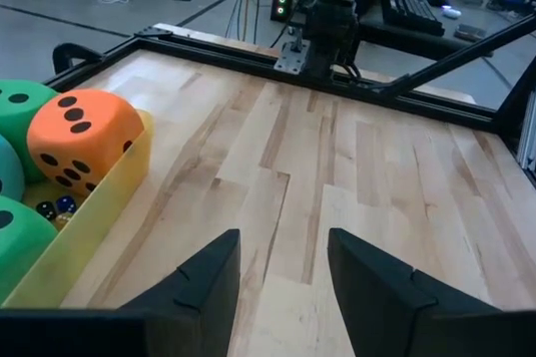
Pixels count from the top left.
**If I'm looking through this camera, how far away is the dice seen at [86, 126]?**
28.8 cm

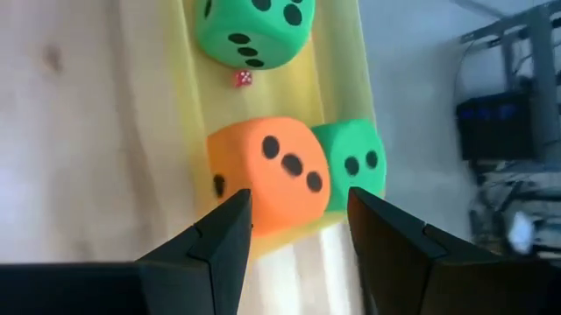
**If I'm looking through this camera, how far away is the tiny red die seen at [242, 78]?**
27.7 cm

